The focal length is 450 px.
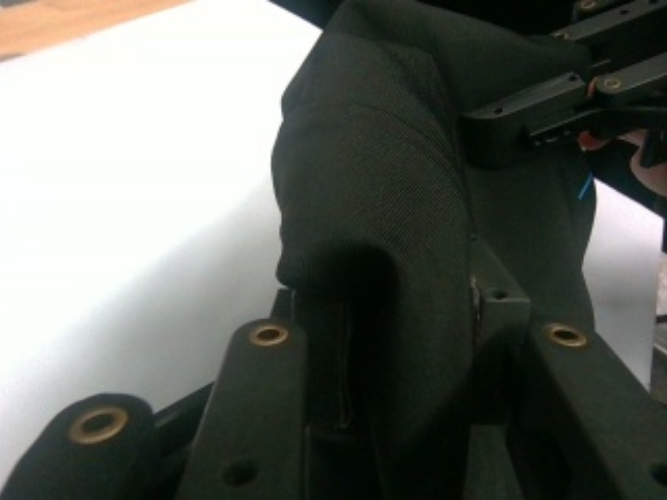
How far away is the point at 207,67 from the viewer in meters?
0.386

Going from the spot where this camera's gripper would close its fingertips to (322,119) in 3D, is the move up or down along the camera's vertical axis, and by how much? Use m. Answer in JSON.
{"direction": "up", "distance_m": 0.034}

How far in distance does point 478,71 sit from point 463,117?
15 millimetres

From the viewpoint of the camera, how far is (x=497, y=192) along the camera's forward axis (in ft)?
0.539

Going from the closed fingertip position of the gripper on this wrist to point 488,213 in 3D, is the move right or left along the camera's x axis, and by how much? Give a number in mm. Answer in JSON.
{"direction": "right", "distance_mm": 44}

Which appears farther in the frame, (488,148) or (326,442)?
(488,148)

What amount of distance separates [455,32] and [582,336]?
10.4cm

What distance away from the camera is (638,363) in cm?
29.3

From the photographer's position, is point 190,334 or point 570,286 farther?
point 190,334

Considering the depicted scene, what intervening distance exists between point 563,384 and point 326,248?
42 mm

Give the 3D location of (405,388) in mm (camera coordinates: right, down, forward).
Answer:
(12, 23, 75)

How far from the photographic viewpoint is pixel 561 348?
0.068m

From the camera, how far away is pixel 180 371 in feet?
0.714

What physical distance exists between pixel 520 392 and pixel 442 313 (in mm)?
18

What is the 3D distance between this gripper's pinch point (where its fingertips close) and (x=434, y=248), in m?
0.033

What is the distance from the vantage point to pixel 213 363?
22.4cm

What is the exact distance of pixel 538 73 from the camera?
15.1 cm

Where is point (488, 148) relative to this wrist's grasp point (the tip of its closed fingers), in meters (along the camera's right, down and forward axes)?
(0.041, -0.043, 0.043)

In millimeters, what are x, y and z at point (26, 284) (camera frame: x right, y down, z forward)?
(-155, 17, 232)

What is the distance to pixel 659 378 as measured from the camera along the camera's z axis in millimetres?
1034

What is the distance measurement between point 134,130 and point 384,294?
0.971ft

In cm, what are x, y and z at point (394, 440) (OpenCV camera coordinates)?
(1.0, 3.2, 7.6)

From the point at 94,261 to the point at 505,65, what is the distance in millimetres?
222

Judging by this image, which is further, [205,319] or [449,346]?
[205,319]

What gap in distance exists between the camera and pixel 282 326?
0.078 m

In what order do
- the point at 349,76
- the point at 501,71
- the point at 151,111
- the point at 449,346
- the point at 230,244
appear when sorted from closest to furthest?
the point at 449,346
the point at 349,76
the point at 501,71
the point at 230,244
the point at 151,111

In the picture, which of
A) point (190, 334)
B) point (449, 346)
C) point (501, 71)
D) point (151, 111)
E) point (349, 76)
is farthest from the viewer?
point (151, 111)
